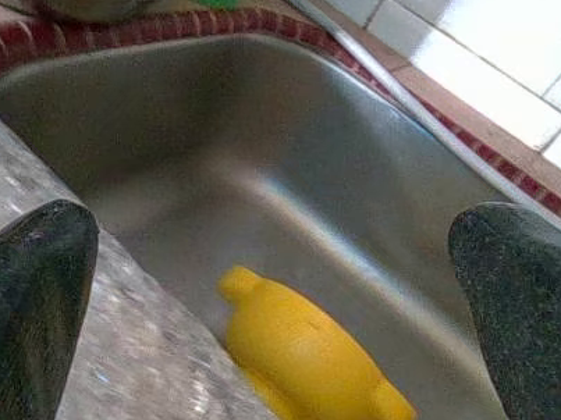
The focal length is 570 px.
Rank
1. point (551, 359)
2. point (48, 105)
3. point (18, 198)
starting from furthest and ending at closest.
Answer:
point (48, 105)
point (18, 198)
point (551, 359)

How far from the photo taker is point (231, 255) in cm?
44.4

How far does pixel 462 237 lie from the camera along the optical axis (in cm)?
10.0

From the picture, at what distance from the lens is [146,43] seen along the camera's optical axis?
1.133 feet

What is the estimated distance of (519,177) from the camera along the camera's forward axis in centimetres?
43.0

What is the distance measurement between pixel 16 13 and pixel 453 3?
0.359 metres

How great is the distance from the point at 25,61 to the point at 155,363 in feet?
0.648

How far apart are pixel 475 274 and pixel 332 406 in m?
0.237

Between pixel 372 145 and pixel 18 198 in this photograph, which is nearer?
pixel 18 198

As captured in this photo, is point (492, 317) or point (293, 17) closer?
point (492, 317)

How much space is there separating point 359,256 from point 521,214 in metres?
0.395

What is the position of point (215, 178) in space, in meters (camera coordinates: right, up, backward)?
(-0.058, 0.027, -0.485)

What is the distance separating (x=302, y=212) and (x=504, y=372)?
411mm

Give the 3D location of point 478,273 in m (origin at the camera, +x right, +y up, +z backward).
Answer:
(0.032, -0.010, -0.095)

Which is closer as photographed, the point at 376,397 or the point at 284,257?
the point at 376,397

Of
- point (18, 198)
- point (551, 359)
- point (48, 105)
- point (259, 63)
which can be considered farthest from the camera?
point (259, 63)

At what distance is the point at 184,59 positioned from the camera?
0.386 meters

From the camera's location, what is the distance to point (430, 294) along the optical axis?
1.544 feet

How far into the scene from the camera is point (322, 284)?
0.465m

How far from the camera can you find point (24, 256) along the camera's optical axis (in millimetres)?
74

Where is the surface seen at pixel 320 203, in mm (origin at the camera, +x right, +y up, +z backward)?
(34, 6, -494)

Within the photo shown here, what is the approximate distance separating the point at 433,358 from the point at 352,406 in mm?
166

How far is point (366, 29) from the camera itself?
525 millimetres
